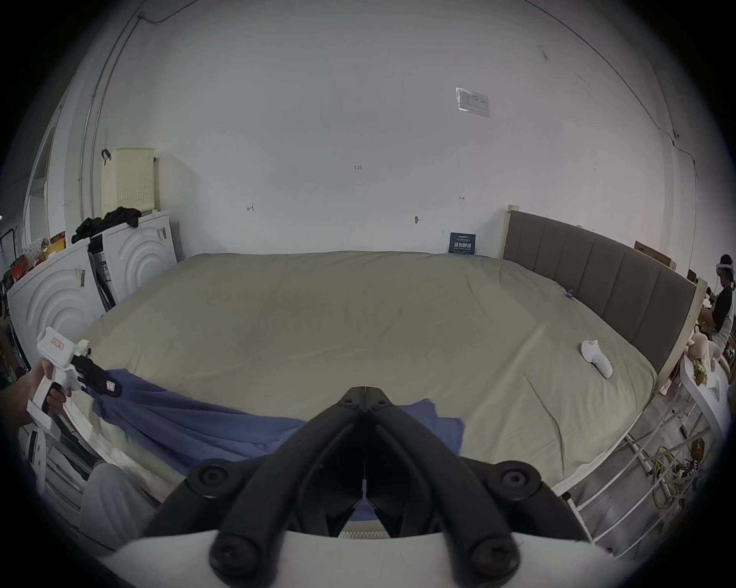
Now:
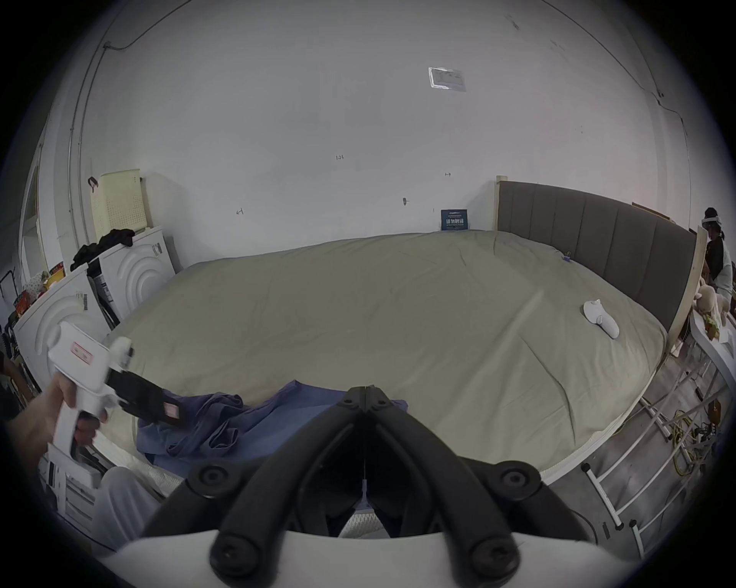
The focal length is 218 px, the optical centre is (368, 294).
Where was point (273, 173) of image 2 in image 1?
[289, 174]
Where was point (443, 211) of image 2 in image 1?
[452, 234]
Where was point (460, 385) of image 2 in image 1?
[464, 414]
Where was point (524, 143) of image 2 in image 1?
[539, 175]
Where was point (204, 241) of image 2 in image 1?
[210, 233]
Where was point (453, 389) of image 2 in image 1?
[457, 418]
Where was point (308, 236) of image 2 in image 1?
[316, 242]
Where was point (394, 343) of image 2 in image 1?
[402, 367]
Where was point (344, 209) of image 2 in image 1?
[355, 220]
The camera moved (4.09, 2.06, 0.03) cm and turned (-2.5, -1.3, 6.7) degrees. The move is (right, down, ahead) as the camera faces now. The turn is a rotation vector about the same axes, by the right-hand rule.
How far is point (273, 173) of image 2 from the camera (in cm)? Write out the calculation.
In image 1: (289, 174)
Lens distortion: too large to triangulate
Depth ≈ 103.1 cm
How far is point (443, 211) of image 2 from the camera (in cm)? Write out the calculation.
In image 1: (452, 234)
Lens distortion: small
Without the rotation = (452, 234) rotated by (2.5, 1.3, -6.7) degrees = (451, 213)
Disparity in x = 451 - 443 = 8 px, too small to triangulate
Depth ≈ 119.6 cm
